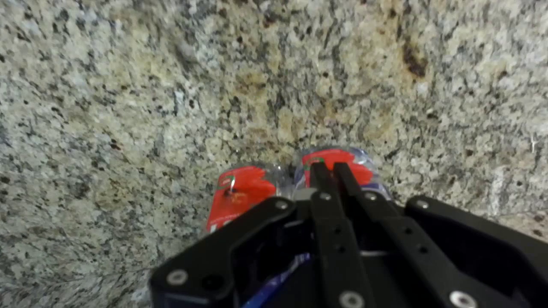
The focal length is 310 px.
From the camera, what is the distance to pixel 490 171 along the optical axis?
0.908ft

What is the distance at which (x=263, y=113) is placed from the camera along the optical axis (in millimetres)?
244

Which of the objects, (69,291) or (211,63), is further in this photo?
(69,291)

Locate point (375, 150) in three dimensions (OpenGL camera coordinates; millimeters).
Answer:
(83, 4, -264)

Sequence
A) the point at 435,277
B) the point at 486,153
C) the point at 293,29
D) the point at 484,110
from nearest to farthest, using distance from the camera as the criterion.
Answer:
1. the point at 435,277
2. the point at 293,29
3. the point at 484,110
4. the point at 486,153

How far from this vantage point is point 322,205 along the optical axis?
0.402 feet

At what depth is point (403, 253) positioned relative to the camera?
9.1 cm

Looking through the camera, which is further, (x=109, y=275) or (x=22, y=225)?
(x=109, y=275)

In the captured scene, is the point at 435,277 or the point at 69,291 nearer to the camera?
the point at 435,277

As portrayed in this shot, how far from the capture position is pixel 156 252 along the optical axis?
12.53 inches

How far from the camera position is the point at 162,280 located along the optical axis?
84mm

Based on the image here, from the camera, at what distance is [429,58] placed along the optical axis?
0.226 meters

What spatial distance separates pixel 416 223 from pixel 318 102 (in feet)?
0.496

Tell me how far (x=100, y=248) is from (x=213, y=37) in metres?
0.240

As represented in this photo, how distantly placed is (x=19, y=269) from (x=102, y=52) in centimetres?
26.3

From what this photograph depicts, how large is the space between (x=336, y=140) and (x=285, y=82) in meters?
0.066

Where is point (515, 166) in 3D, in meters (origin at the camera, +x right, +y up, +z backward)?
(0.209, -0.010, -0.274)

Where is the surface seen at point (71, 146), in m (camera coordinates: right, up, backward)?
(-0.167, 0.007, -0.256)

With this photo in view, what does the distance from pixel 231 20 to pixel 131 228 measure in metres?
0.215

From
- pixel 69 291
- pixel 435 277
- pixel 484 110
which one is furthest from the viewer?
pixel 69 291

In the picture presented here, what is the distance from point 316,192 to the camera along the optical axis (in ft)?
0.442

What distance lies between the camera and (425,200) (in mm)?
126

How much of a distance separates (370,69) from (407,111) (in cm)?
4.8
